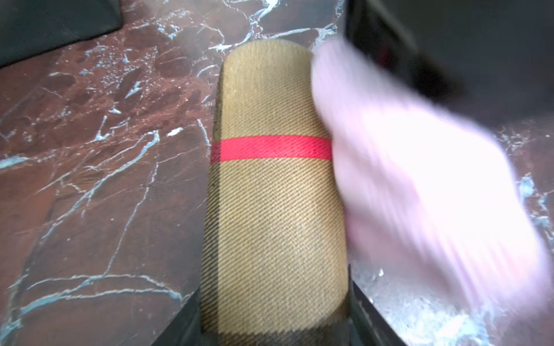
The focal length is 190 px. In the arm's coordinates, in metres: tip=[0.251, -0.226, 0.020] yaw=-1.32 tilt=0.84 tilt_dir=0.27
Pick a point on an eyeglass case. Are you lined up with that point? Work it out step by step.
Eyeglass case: at (275, 210)
Going straight down, the gripper lands at: (277, 278)
Gap right in the picture ~ 0.000 m
Gap up in the picture ~ 0.027 m
Picture right, in the arm's axes = (cos(yaw), sin(yaw)) = (cos(-1.32), sin(-1.32)) = (0.248, -0.969)
Picture up, in the arm's axes = (-sin(yaw), cos(yaw)) = (0.969, 0.248)
Move = gap right * picture right + gap up * picture up = 0.000 * (0.248, -0.969) + 0.027 * (0.969, 0.248) = (0.026, 0.007) m
Goal = tip + move = (0.251, -0.226) + (0.026, 0.007) = (0.277, -0.219) m
Length of the move = sqrt(0.026**2 + 0.007**2) = 0.027 m
Lined up (within 0.02 m)? 0.027 >= 0.02, so no
